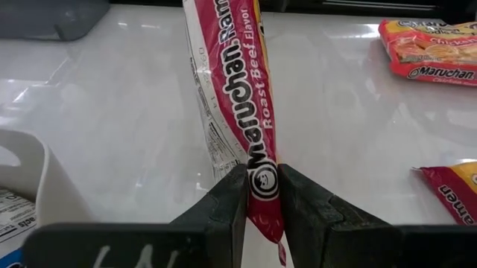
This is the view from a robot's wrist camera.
**Question:** To keep clear of the orange-red Maruchan noodle packet located at (x=431, y=48), which way should the gripper head, right or left, from the camera's view?
**Answer:** Left

**Question:** Taking image rows numbered from the bottom, is the row of the round logo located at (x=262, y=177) minus the row of the orange-red Maruchan noodle packet located at (x=431, y=48) positive or negative?
**Answer:** Negative

**Question:** After turning the printed photo 180 degrees, which side of the orange-red Maruchan noodle packet located at (x=431, y=48) is the round logo on, right or left?
**Answer:** Right

**Question:** With focus locked on the orange-red Maruchan noodle packet located at (x=431, y=48), does the round logo sit in front of the focus or behind the focus?
**Answer:** In front of the focus

**Question:** Using screen coordinates where y increases downward, is the dy needed to move a cursor from the round logo to the orange-red Maruchan noodle packet located at (x=431, y=48) negative or positive?
**Answer:** Negative

**Question:** Would the orange-red Maruchan noodle packet located at (x=431, y=48) need a longer hook than the round logo to pull it in to the camera?
**Answer:** Yes

